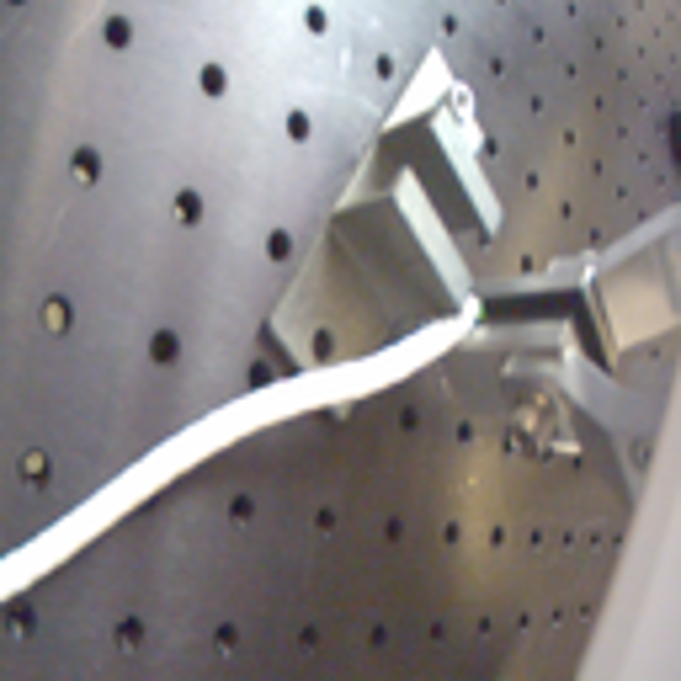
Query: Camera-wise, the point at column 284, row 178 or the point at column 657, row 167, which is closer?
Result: point at column 284, row 178
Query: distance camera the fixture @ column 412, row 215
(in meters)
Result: 0.121
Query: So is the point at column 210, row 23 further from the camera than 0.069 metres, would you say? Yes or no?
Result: yes
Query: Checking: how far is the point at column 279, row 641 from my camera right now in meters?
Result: 0.135
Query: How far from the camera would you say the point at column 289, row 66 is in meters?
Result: 0.135
